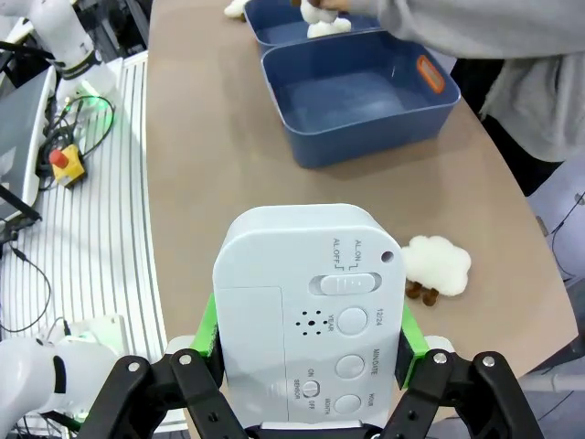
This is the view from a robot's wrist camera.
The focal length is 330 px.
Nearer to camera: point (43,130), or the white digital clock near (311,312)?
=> The white digital clock near (311,312) is nearer the lens.
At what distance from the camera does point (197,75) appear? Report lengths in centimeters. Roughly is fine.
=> Around 61 cm.
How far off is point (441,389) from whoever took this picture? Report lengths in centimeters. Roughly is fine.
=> Roughly 8 cm from the viewpoint.
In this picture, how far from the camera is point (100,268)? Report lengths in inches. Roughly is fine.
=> Roughly 25 in.
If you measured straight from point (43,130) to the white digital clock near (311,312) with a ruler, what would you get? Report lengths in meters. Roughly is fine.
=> I get 1.13 m.
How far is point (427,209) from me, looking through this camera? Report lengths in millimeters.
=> Estimated at 464 mm.
